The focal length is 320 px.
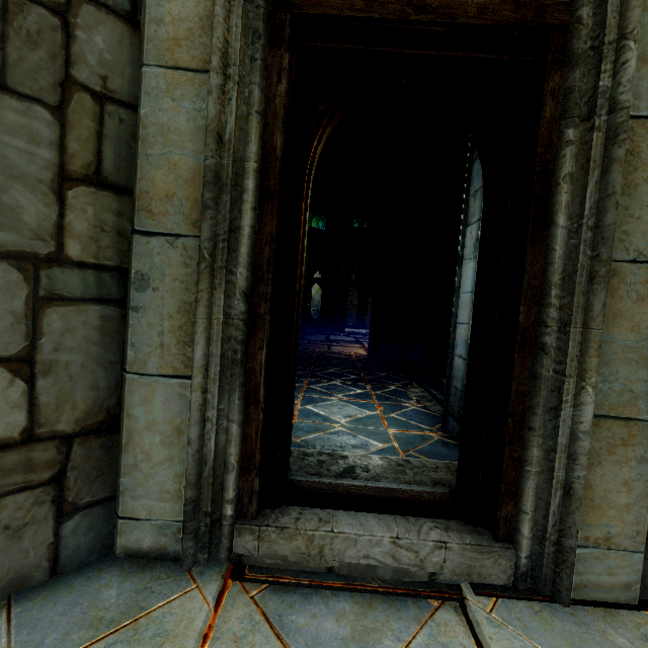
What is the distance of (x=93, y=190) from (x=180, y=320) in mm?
679

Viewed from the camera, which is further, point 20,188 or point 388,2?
point 388,2

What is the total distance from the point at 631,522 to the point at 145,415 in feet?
7.78

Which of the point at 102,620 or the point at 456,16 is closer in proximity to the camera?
the point at 102,620

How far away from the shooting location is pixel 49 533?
145cm

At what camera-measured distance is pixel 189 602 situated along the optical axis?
1397 millimetres

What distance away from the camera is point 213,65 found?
4.66 ft

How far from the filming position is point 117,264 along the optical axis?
1.54 metres

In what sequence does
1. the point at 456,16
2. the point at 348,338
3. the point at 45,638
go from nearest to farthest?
the point at 45,638 < the point at 456,16 < the point at 348,338

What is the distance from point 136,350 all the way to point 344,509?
136 cm

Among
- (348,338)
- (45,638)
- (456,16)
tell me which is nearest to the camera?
(45,638)

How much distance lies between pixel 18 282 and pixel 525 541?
2536 millimetres

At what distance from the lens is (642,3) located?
4.50ft

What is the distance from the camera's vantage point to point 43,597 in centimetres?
137

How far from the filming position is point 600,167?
1.46 meters

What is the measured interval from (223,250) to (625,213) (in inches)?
72.9

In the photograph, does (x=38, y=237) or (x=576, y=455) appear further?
(x=576, y=455)

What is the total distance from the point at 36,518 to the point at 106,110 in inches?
71.6

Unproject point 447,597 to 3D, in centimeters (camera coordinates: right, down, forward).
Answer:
(59, 131, 154)

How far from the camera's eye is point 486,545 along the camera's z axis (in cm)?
162

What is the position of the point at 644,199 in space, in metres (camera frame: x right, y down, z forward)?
(1.46, -0.56, 1.47)

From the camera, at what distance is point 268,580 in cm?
156

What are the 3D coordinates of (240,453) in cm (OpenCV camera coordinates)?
(-42, 64, 162)
